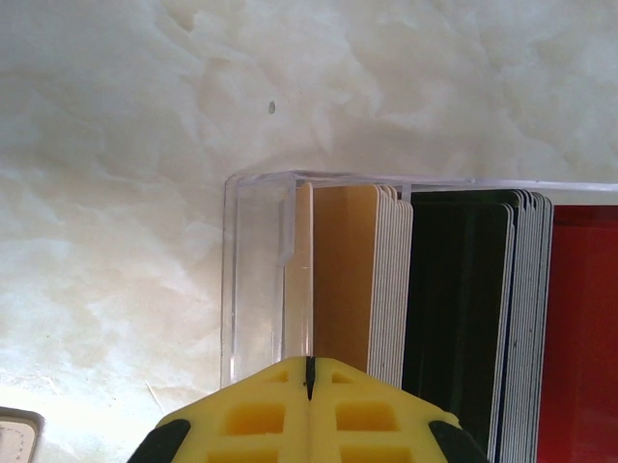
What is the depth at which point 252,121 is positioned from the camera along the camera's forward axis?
0.487ft

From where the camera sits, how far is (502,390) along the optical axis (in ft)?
0.32

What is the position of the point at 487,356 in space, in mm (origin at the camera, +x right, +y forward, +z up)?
(46, 97, -31)

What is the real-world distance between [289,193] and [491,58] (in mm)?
112

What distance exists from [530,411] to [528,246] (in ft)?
0.15

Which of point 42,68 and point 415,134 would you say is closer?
point 42,68

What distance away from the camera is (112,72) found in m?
0.14

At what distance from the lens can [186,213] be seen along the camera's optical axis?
0.14 meters

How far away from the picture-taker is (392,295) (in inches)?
4.08

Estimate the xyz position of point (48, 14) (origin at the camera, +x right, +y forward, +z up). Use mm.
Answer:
(-91, 131, 77)

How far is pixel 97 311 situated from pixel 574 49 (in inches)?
9.39

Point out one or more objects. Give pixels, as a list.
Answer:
- clear rack [253,271]

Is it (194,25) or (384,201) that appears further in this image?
(194,25)

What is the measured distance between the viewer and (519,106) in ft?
0.57

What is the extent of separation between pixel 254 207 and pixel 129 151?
0.05 meters

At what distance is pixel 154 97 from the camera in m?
0.14

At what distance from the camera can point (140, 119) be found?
140mm

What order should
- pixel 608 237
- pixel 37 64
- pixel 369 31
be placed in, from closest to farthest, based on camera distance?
pixel 608 237 → pixel 37 64 → pixel 369 31
